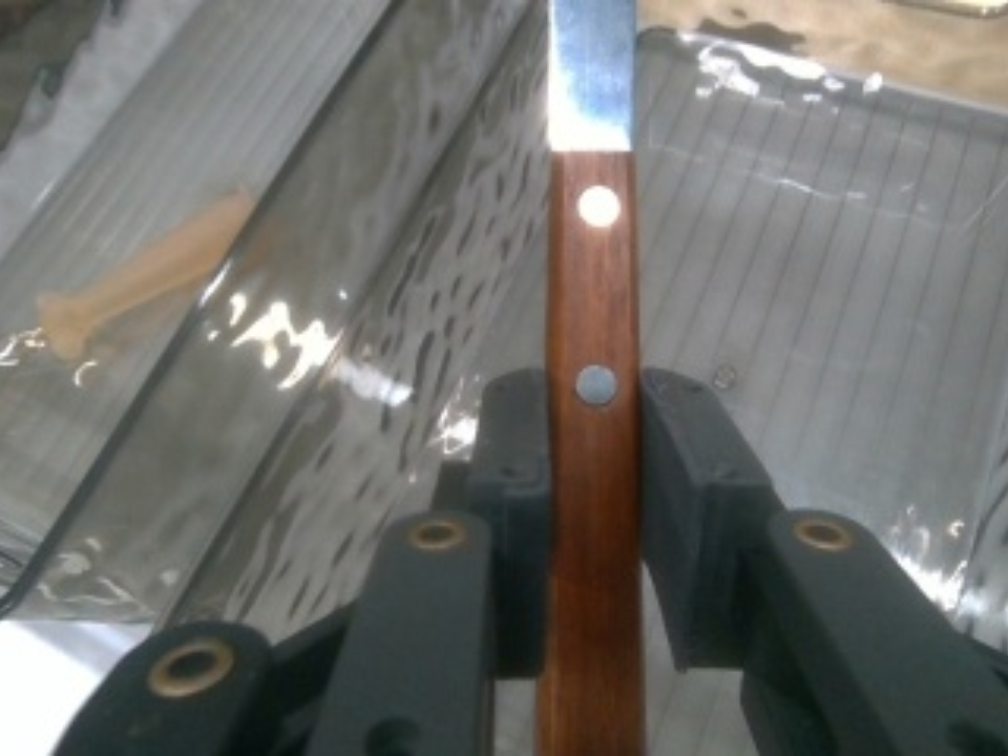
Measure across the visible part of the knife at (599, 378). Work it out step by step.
True span ≈ 1.2 cm
Endpoints: (549, 378), (637, 378)
Span in pixels = 637 − 549 = 88 px
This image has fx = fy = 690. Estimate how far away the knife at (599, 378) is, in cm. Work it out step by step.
Distance from the camera = focal length × true span ÷ span in pixels = 690 × 1.2 ÷ 88 = 9.4 cm
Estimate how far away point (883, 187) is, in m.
0.224
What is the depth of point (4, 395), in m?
0.228
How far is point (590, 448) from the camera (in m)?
0.089
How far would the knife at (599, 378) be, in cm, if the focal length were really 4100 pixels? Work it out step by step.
Distance from the camera = focal length × true span ÷ span in pixels = 4100 × 1.2 ÷ 88 = 55.9 cm
